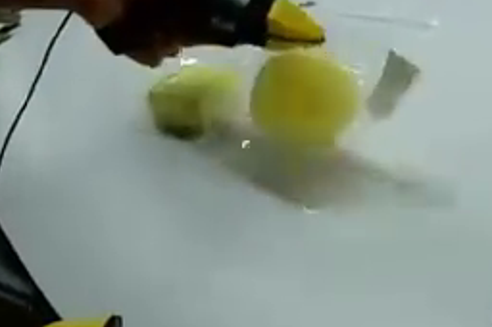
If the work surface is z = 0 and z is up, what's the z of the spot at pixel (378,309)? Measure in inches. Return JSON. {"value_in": 0.0}
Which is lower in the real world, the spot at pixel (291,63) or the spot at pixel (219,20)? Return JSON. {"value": "spot at pixel (291,63)"}
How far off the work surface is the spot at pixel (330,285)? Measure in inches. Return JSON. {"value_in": 0.0}
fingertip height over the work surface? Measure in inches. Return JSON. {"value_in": 3.7}
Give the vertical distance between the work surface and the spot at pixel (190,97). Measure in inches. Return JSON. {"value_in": 1.6}
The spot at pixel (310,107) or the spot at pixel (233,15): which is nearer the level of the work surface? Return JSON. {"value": "spot at pixel (310,107)"}
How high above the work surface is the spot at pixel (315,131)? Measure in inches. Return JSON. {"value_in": 1.3}
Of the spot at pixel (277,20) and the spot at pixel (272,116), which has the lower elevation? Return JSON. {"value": "spot at pixel (272,116)"}
